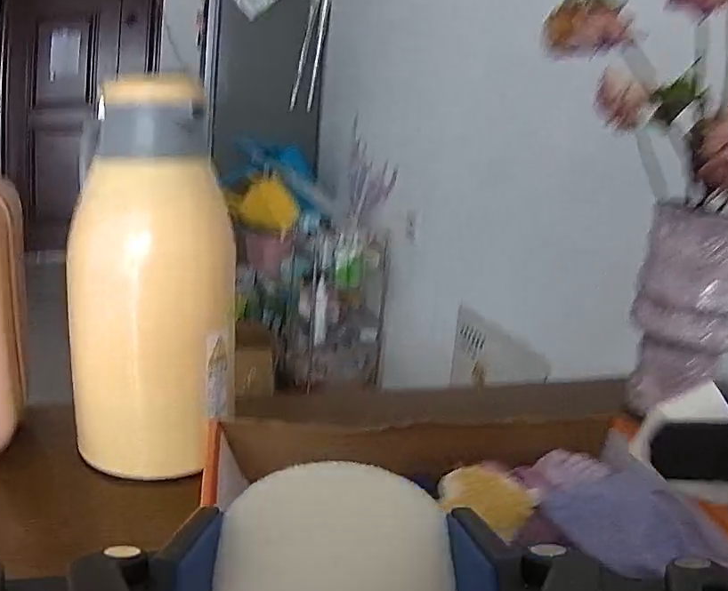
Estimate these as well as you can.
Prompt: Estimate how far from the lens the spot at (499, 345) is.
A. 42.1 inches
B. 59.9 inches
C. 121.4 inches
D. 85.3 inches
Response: B.

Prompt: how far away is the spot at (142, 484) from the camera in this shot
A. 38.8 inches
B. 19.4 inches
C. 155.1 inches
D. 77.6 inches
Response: B.

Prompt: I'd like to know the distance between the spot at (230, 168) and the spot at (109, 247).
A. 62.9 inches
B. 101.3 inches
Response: B.

